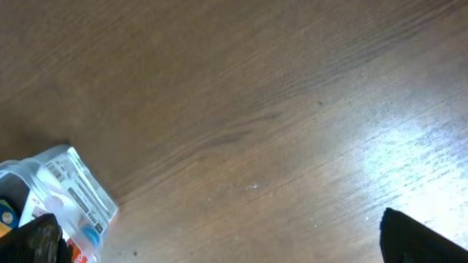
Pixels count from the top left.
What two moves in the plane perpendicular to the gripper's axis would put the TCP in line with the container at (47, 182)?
14.9 cm left / 9.9 cm down.

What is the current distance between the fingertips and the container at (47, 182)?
Approx. 23.9 cm.

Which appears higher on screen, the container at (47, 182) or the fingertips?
The container at (47, 182).

